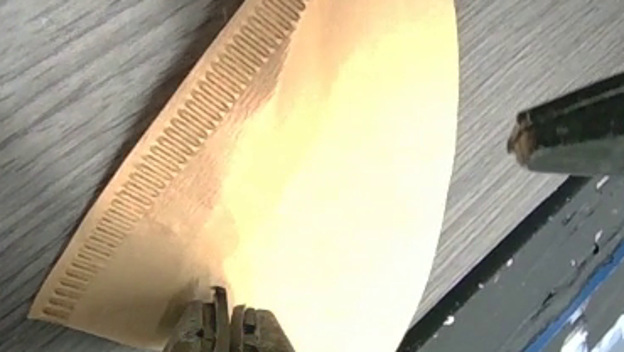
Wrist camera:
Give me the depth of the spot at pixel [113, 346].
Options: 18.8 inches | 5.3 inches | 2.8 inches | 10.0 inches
5.3 inches
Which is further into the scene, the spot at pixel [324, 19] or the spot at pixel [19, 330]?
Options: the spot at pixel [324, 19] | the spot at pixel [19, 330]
the spot at pixel [324, 19]
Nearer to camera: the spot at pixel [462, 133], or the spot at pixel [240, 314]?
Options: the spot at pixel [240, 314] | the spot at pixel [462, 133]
the spot at pixel [240, 314]
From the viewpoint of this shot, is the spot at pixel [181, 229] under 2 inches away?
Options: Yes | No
No
